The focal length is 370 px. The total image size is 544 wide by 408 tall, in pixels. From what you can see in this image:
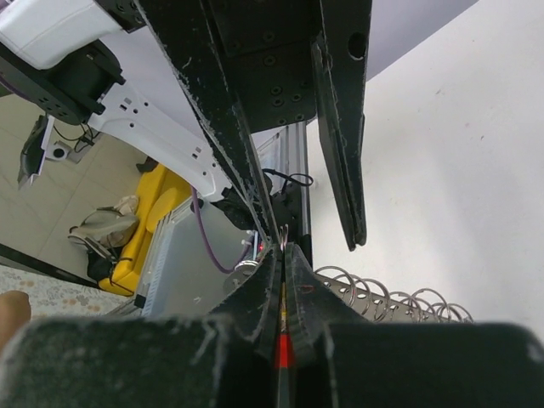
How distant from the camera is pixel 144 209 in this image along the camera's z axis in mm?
2759

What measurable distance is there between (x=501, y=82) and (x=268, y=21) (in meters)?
0.453

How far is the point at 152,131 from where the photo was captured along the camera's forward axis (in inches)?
19.47

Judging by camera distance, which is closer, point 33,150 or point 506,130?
point 506,130

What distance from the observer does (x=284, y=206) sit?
0.642 meters

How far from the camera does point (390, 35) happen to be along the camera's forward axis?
0.670 meters

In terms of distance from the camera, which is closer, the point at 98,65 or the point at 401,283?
the point at 401,283

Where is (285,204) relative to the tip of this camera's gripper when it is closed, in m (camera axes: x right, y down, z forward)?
(0.020, -0.018, 0.519)

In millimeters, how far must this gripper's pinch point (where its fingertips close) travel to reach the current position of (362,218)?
37

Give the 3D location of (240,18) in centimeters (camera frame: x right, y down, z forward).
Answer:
(-1.2, -7.1, 14.0)

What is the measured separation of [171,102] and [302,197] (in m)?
0.384

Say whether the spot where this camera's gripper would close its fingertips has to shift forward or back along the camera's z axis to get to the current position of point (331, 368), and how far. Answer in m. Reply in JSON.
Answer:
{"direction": "back", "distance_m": 0.118}

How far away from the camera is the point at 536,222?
0.343 m

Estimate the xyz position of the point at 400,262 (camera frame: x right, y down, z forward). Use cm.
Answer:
(15.4, 7.0, 43.0)

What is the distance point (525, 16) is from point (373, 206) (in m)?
0.344

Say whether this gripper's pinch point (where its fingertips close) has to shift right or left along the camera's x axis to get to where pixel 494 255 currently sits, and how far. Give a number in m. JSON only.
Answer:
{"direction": "right", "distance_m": 0.217}

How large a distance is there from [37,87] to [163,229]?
69.7cm

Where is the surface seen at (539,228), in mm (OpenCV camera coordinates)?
(257, 23, 338)

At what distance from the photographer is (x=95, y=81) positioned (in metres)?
0.446

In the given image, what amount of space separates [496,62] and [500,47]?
0.030 metres

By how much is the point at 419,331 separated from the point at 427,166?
1.623 feet

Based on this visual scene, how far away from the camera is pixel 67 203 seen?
271.1 cm

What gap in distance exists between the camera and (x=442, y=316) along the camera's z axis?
358mm

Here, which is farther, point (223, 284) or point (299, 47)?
point (223, 284)

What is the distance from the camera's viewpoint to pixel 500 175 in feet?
1.302

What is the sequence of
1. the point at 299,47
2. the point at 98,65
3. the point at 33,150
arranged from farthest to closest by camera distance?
the point at 33,150
the point at 98,65
the point at 299,47

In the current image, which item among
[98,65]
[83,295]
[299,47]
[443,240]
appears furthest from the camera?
[83,295]
